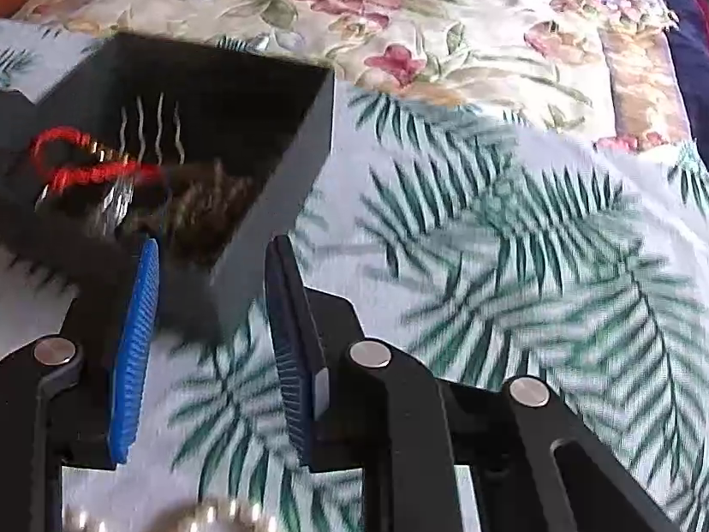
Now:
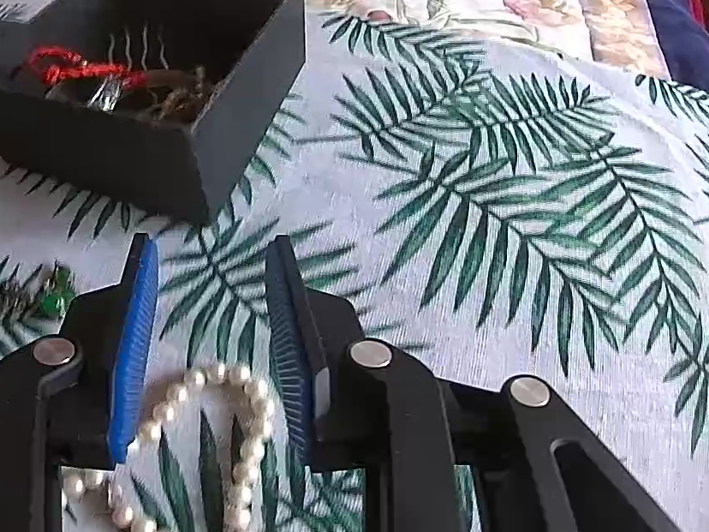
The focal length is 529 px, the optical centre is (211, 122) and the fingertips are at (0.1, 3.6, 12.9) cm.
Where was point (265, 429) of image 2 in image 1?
out of view
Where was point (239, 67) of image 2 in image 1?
[264, 196]
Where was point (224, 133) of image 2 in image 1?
[245, 264]
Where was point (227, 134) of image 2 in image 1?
[247, 262]
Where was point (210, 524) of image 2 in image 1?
out of view
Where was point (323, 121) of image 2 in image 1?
[347, 226]
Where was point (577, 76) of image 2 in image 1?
[610, 171]
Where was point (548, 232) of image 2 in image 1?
[568, 361]
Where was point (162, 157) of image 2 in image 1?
[179, 293]
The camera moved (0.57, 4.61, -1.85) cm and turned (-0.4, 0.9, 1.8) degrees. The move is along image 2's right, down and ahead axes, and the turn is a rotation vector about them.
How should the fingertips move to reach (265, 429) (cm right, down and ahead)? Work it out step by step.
In image 1: out of view, so can't triangulate
Depth by eye ≈ 14.5 cm
Right of the camera ≈ 1.7 cm
Down from the camera ≈ 9.6 cm
From the fingertips = (right, down, depth) - fingertips = (1.7, 9.6, 14.5) - (0.1, 3.6, 12.9) = (1.6, 6.0, 1.6) cm
Between the fingers? no
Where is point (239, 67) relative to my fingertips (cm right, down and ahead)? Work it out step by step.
In image 1: (264, 196)
Lens distortion: small
Without the rotation = (264, 196) rotated by (0.4, -0.9, -1.8) degrees = (258, 191)
Disparity in y = 191 - 67 = 124 px
Pixels from centre = 191 - 122 = 69 px
Depth = (focal length * move down - pixels from centre * move ahead) / disparity = (529 * 4.61 - 69 * (-1.85)) / 124 = (2438.69 - (-127.65)) / 124 = 2566.34 / 124 = 20.7 cm
Right of the camera = (x - centre x) * depth / focal length = (239 - 211) * 20.7 / 529 = 1.1 cm
Down from the camera = (y - centre y) * depth / focal length = (67 - 122) * 20.7 / 529 = -2.2 cm
From the fingertips = (right, down, depth) - fingertips = (1.1, -2.2, 20.7) - (0.1, 3.6, 12.9) = (1.0, -5.8, 7.8) cm
Between the fingers? no
